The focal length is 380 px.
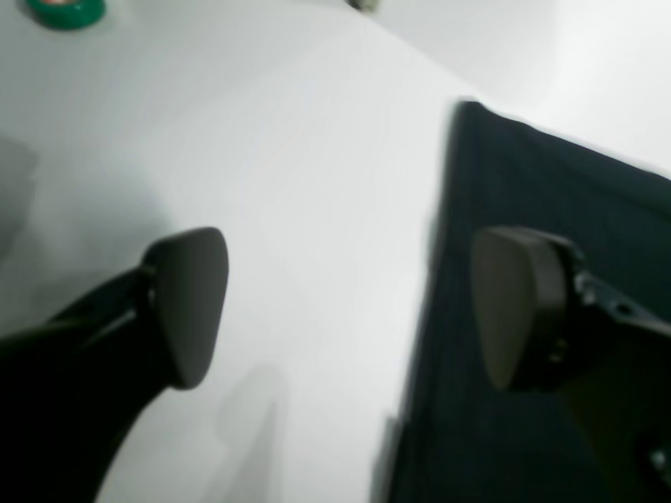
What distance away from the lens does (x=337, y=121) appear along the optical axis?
297 millimetres

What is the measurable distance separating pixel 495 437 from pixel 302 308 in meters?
0.138

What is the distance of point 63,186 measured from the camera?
25.2 centimetres

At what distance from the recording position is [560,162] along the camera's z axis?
11.91 inches

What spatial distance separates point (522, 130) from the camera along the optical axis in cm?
31.3

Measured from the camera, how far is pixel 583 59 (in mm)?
362

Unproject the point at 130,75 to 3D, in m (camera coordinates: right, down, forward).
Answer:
(-0.152, -0.131, 0.291)

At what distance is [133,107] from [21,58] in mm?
93

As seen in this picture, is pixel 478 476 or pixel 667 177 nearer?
pixel 478 476

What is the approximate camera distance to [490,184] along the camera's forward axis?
0.939 ft

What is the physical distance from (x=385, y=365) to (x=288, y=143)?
0.172m

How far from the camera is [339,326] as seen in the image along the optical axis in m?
0.236

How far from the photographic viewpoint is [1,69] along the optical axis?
28.1 centimetres

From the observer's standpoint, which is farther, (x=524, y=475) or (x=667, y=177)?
(x=667, y=177)

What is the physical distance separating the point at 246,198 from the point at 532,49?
1.034 ft

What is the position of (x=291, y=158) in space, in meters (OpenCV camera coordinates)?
(-0.031, -0.067, 0.279)

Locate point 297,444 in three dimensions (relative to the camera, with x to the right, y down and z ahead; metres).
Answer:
(-0.021, 0.106, 0.209)

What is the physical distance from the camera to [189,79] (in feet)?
0.973

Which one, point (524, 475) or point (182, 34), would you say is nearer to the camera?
point (524, 475)

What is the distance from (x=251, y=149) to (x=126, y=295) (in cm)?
22.2

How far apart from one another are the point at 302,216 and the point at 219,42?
172 mm
